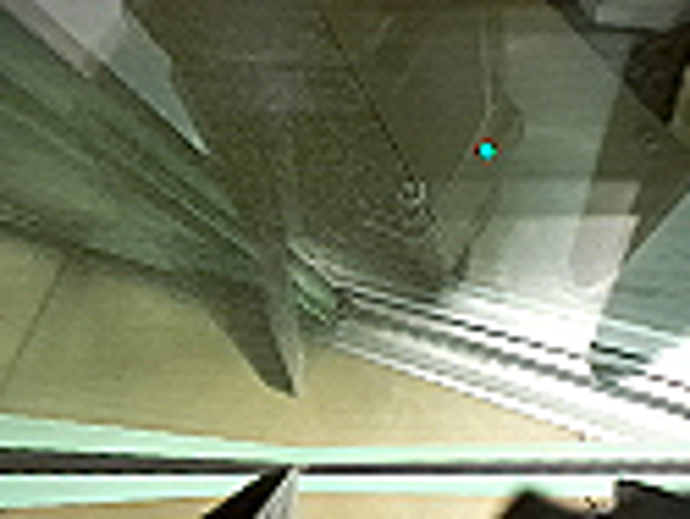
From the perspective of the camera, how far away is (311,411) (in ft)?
3.284

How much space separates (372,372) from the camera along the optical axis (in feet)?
3.560

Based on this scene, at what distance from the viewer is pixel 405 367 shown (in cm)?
108.5

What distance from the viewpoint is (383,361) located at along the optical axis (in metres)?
1.092

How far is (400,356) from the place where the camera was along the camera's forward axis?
1.064m

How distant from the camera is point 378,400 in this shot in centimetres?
105.7

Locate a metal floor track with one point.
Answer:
(505, 356)
